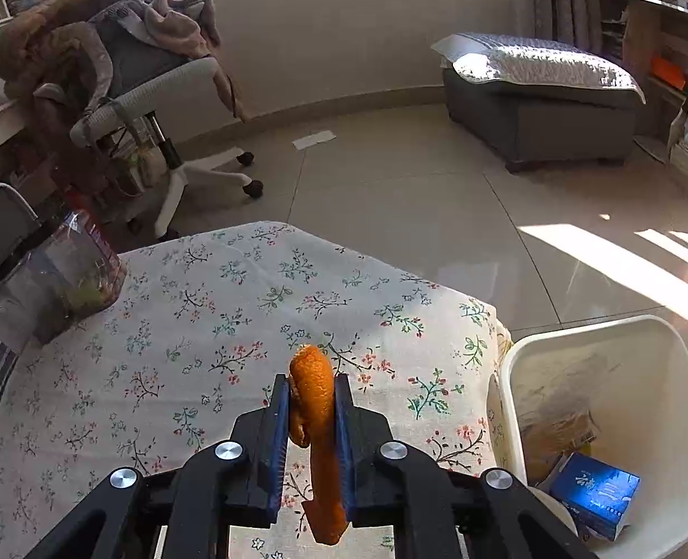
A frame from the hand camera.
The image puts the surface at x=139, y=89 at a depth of 27in.
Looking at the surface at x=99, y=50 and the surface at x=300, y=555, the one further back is the surface at x=99, y=50.
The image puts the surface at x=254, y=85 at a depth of 59in.
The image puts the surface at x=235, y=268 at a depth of 16in.
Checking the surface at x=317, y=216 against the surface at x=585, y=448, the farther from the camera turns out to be the surface at x=317, y=216.
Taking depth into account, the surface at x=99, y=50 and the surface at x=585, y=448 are 57in apart.
